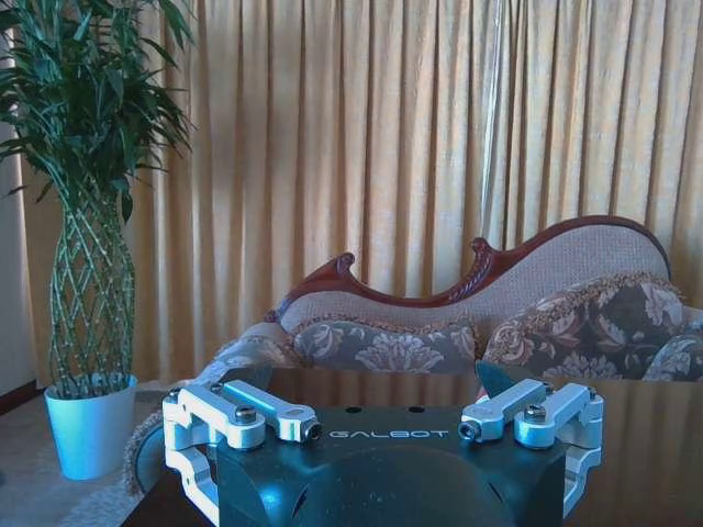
<question>Is the spot at pixel x=63, y=158 nearer the camera than the spot at pixel x=140, y=261, or is it the reverse?
A: the spot at pixel x=140, y=261
B: the spot at pixel x=63, y=158</question>
<answer>B</answer>
<question>How far is the spot at pixel x=235, y=276 from where the picture was taken?
A: 11.6 ft
B: 8.0 ft</question>
<answer>B</answer>
<question>What distance separates the spot at pixel x=51, y=194 from the camera?
A: 7.6 ft
B: 3.5 ft
C: 1.6 ft</question>
<answer>A</answer>
<question>If I'm looking through this camera, how far away is the spot at pixel x=575, y=139?
A: 2.7 ft
B: 12.7 ft
C: 7.6 ft
D: 4.6 ft</question>
<answer>C</answer>
<question>how far is the spot at pixel x=628, y=206 from the spot at pixel x=235, y=276 in real life
A: 7.2 ft
B: 2.1 ft
C: 3.9 ft
D: 1.1 ft</question>
<answer>A</answer>
<question>Range to the spot at pixel x=628, y=206?
A: 4.9 ft
B: 12.2 ft
C: 7.7 ft</question>
<answer>C</answer>
<question>How far is the spot at pixel x=223, y=269 from me, looking through this camera?
A: 8.0 ft
B: 11.6 ft
C: 5.5 ft
D: 16.8 ft</question>
<answer>A</answer>
<question>Measure the straight-line distance from the spot at pixel x=575, y=139 to the spot at pixel x=51, y=194.
A: 9.4 ft
B: 19.4 ft
C: 4.5 ft</question>
<answer>A</answer>
